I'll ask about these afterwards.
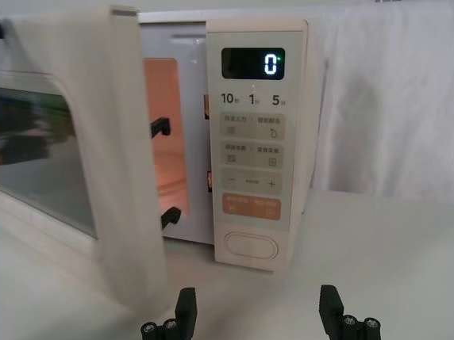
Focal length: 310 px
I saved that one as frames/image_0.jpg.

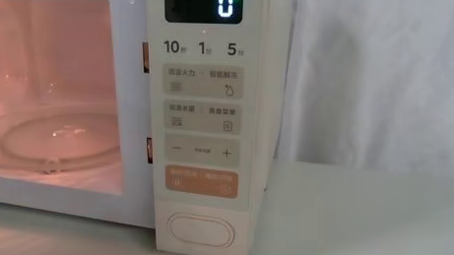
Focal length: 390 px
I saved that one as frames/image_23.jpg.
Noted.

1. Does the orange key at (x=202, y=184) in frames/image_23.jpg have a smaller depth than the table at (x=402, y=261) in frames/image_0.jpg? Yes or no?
yes
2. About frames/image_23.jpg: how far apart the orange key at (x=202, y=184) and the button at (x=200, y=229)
approximately 4.3 centimetres
